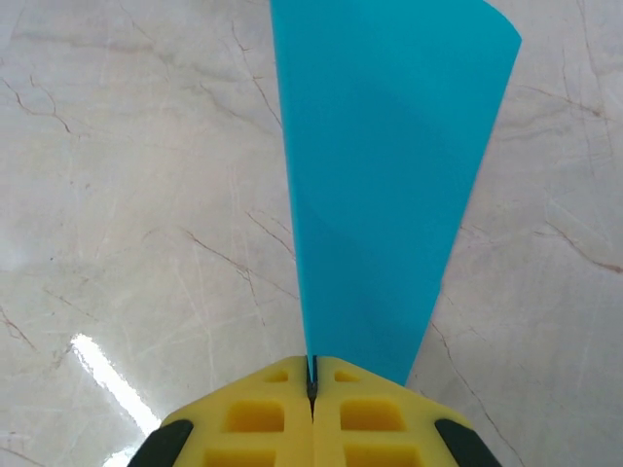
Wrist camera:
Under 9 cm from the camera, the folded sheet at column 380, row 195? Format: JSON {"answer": false}
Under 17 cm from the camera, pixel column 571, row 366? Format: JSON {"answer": true}
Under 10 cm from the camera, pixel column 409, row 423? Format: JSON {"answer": true}
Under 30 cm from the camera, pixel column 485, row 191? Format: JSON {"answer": true}
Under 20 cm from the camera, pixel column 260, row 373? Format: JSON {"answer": true}
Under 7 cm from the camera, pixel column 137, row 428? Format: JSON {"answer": false}
